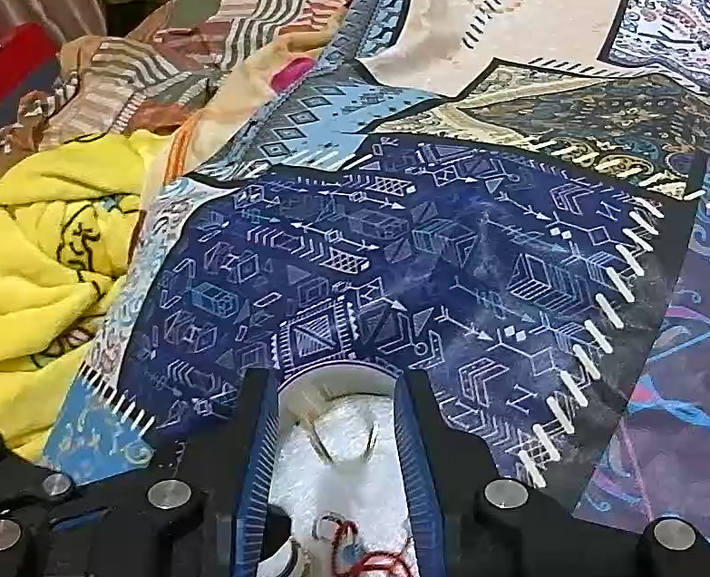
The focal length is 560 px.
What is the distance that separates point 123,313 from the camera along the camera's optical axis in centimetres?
28.1

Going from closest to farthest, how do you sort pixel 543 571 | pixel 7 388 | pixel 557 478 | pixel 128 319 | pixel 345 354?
pixel 543 571
pixel 557 478
pixel 345 354
pixel 128 319
pixel 7 388

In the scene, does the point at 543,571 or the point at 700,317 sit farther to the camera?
the point at 700,317

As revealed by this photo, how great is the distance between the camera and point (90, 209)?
1.316 feet

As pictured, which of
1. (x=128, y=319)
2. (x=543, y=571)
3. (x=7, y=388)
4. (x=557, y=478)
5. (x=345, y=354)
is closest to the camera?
(x=543, y=571)

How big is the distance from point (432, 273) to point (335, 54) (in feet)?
0.990

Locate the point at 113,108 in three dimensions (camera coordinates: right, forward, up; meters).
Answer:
(-0.326, 0.680, 0.241)

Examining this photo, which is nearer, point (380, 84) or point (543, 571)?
point (543, 571)

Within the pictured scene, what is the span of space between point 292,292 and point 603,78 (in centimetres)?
27.7

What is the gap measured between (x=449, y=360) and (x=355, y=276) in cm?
4.8

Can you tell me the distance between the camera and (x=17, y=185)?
15.54 inches

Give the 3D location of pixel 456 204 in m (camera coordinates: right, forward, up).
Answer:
(0.039, 0.212, 0.032)

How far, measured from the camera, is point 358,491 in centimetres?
15.9

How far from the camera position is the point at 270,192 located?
0.259 m

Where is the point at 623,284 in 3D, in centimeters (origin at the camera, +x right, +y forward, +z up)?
(9.4, 18.0, 0.0)

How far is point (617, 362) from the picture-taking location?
0.173 meters

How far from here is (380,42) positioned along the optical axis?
1.341 feet

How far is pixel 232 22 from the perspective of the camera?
0.818 meters

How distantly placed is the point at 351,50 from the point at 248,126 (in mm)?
129

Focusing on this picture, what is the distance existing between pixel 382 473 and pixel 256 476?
78 millimetres

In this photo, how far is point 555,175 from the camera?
0.212 m

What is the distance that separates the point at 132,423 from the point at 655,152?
0.269m

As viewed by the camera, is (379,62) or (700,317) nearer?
(700,317)
